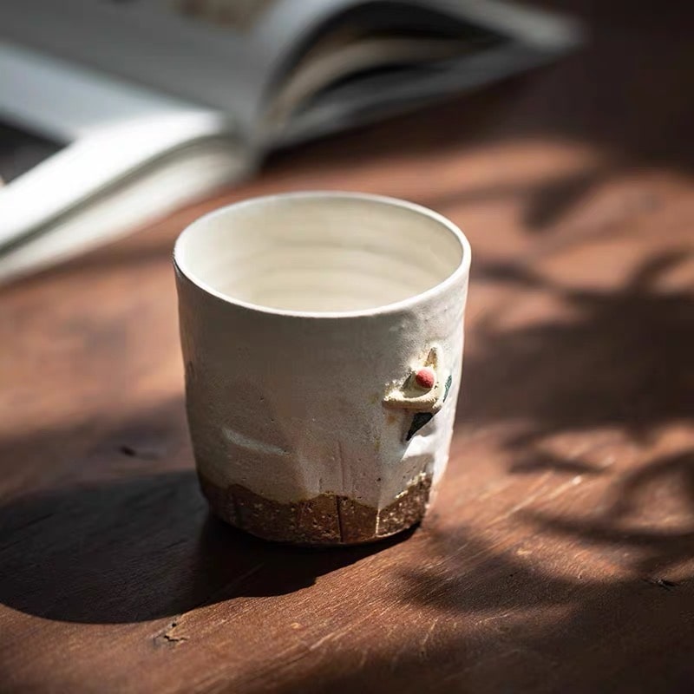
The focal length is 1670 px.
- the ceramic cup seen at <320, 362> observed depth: 0.433 metres
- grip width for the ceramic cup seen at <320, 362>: 0.075 metres
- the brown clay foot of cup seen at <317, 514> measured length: 0.058 metres
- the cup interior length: 0.086 metres
